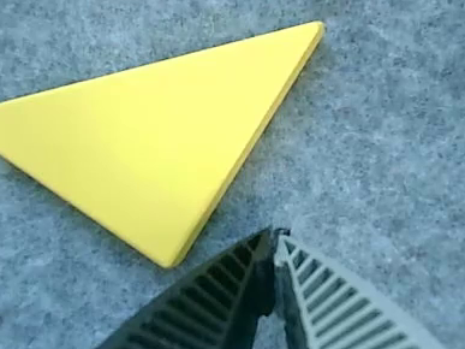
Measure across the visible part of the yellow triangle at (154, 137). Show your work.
Actual size: about 4.5 cm
Edges: (136, 68), (185, 254)
Size in the image = sqrt((185 - 136)^2 + (254 - 68)^2) = 192 px
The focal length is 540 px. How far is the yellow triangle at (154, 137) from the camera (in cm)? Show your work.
Distance from the camera = focal length * actual size / size in the image = 540 * 4.5 / 192 = 12.7 cm
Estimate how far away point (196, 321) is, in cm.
9.4
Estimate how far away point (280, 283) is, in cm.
11.3
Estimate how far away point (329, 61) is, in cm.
13.0
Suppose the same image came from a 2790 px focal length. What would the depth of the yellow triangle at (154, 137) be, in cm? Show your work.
Distance from the camera = focal length * actual size / size in the image = 2790 * 4.5 / 192 = 65.4 cm
